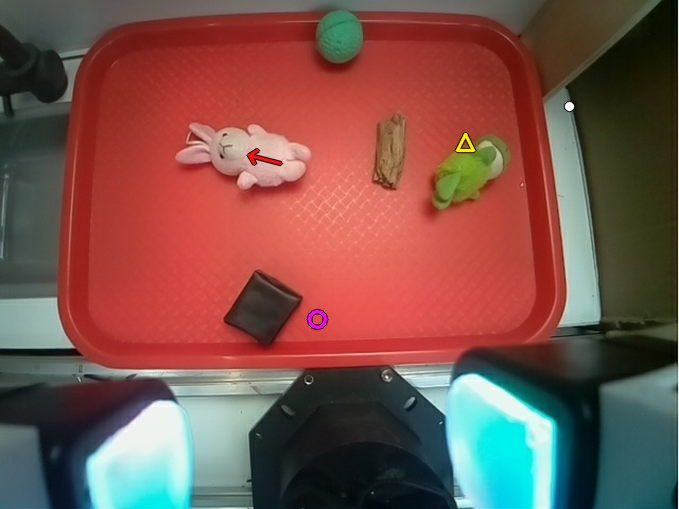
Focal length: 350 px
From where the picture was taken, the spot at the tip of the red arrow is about 27.6 centimeters away.
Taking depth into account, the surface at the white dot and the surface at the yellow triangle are 12.2 centimeters apart.
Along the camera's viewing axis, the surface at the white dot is 32.0 centimeters out.
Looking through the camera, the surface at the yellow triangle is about 30.6 centimeters away.
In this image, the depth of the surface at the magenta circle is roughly 28.9 centimeters.
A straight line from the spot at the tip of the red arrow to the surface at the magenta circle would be 14.3 centimeters long.
